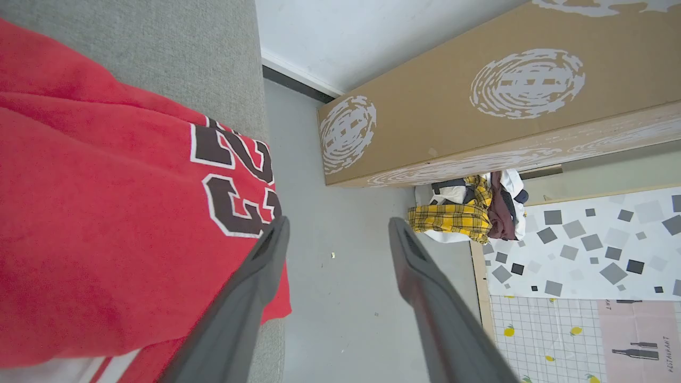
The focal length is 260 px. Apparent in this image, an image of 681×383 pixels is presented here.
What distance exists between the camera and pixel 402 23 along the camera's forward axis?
21.63 inches

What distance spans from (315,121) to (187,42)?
0.584m

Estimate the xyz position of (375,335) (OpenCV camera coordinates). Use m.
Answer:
(0.112, 0.444, 0.792)

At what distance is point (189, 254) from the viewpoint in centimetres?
16.9

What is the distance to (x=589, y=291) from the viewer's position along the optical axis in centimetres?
115.5

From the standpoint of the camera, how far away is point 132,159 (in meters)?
0.148

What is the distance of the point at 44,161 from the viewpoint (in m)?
0.116

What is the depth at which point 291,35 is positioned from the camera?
54.8cm

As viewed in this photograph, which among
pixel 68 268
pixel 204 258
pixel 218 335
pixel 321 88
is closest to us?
pixel 218 335

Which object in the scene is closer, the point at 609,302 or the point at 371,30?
the point at 371,30

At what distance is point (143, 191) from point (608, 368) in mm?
1819

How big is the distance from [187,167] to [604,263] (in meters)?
1.662

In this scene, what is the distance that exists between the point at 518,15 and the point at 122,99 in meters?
0.632

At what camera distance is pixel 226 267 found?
0.187 m

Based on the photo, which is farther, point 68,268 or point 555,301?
point 555,301

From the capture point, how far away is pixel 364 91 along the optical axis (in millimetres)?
680

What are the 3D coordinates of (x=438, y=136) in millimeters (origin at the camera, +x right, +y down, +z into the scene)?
(215, -116, 559)
